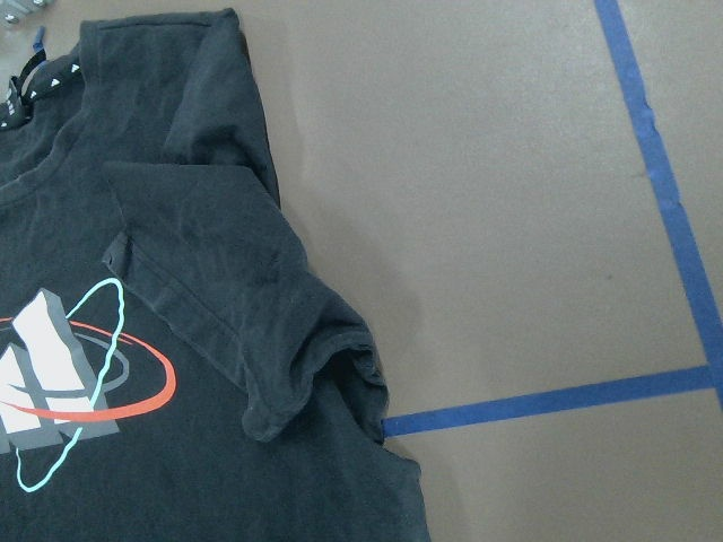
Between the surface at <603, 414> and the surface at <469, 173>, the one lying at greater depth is the surface at <469, 173>.
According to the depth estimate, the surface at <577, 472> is 24.2 centimetres from the camera.
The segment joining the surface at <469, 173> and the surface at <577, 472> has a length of 15.7 centimetres.
